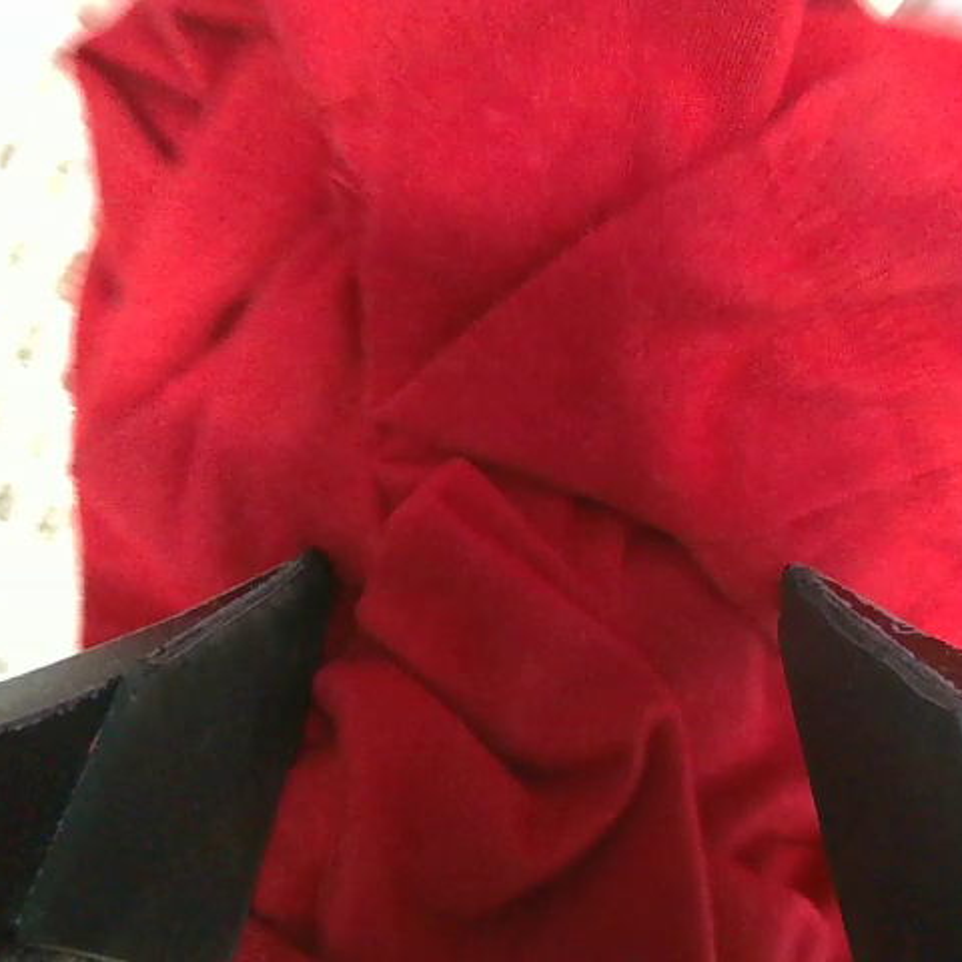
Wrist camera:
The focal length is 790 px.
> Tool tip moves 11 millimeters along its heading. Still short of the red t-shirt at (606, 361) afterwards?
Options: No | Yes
Yes
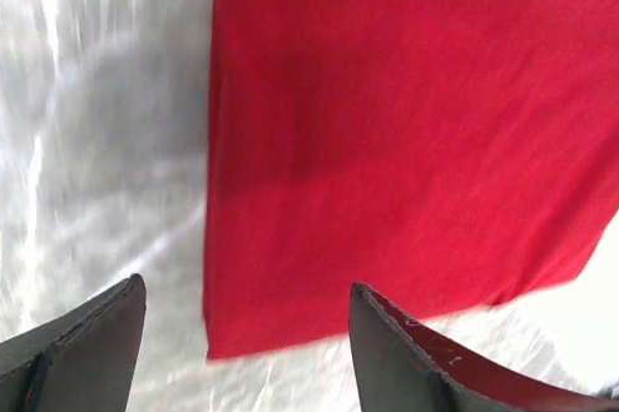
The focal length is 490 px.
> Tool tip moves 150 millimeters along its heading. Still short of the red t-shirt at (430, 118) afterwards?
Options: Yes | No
No
